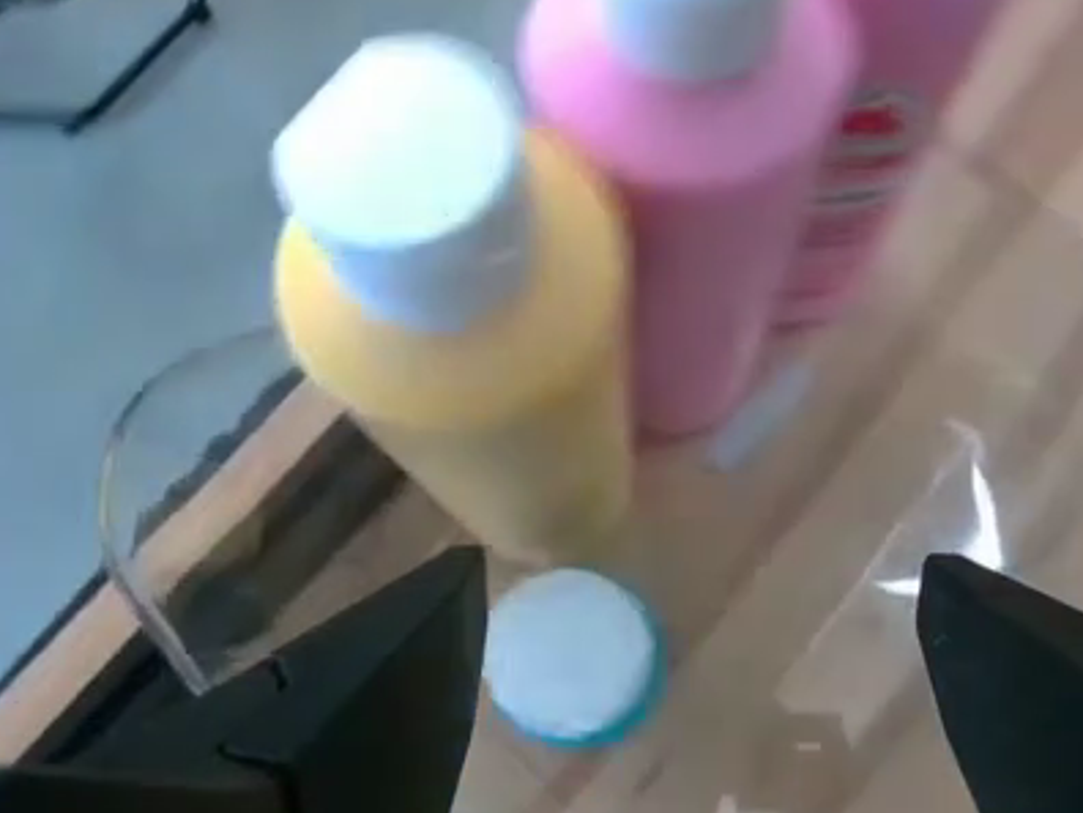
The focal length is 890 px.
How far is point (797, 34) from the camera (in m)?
0.126
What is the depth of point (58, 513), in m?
1.131
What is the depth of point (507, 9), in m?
1.323
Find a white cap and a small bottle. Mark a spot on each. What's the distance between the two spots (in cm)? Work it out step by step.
White cap: pixel (395, 149), depth ~ 9.4 cm
Small bottle: pixel (449, 244), depth ~ 9.5 cm
Difference across the image ~ 1.1 cm
Depth difference = 9.5 - 9.4 = 0.1 cm
Straight-line distance = sqrt(difference across the image**2 + depth difference**2) = sqrt(1.1**2 + 0.1**2) = 1.1 cm
